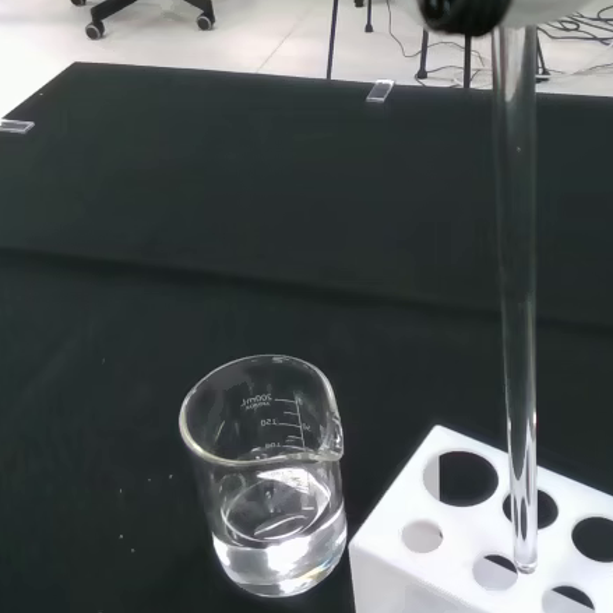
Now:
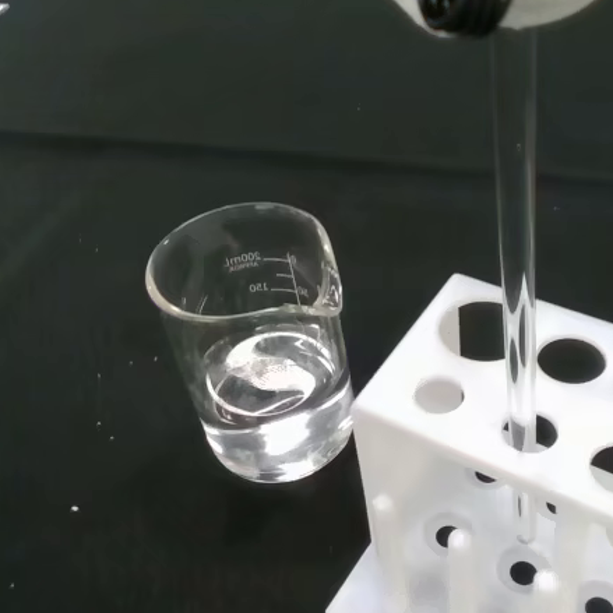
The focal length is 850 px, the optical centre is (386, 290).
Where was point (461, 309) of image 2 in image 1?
[441, 457]
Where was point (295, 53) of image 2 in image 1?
[296, 185]
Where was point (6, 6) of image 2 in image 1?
[31, 124]
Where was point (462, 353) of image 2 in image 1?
[441, 497]
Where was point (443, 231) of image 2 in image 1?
[426, 362]
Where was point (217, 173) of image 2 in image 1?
[225, 299]
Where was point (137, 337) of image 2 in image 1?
[153, 454]
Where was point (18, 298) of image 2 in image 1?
[46, 413]
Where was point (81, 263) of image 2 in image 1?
[103, 381]
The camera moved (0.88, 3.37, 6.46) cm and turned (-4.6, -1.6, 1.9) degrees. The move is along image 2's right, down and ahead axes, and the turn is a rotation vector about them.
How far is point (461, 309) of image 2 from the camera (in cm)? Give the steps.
In image 1: (441, 457)
Lens distortion: small
Without the rotation = (441, 457) rotated by (4.6, 1.6, -1.9) degrees = (468, 385)
Disparity in y = 385 - 309 = 76 px
Pixels from centre = 385 - 290 = 95 px
Depth = (focal length × move down - pixels from centre × move ahead) / disparity = (850 × 3.37 - 95 × 6.46) / 76 = (2864.5 - 613.7) / 76 = 2250.8 / 76 = 29.6 cm
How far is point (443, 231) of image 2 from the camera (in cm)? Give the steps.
In image 1: (426, 362)
Lens distortion: small
Without the rotation = (426, 362) rotated by (4.6, 1.6, -1.9) degrees = (451, 292)
Disparity in y = 292 - 231 = 61 px
Pixels from centre = 292 - 290 = 2 px
Depth = (focal length × move down - pixels from centre × move ahead) / disparity = (850 × 3.37 - 2 × 6.46) / 61 = (2864.5 - 12.92) / 61 = 2851.58 / 61 = 46.7 cm
